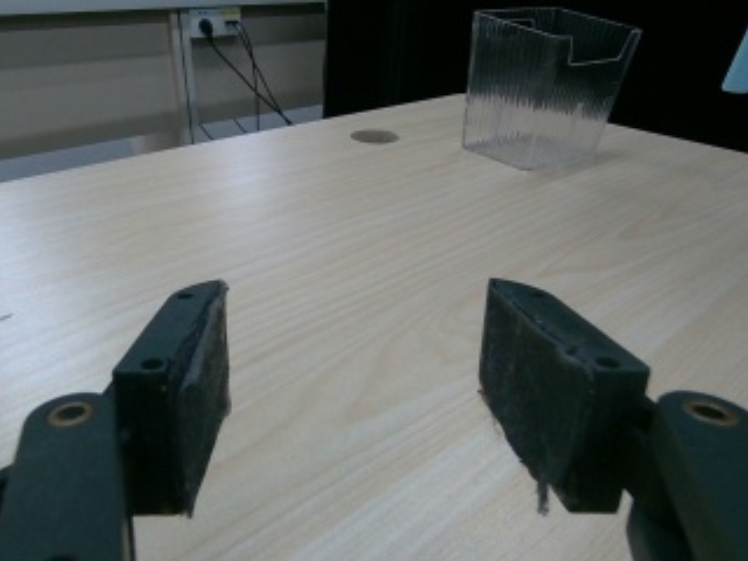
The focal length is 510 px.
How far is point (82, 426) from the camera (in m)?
0.07
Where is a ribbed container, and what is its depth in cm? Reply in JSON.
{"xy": [550, 52], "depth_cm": 37.5}
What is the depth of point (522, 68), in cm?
39.8
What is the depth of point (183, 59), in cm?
144.6
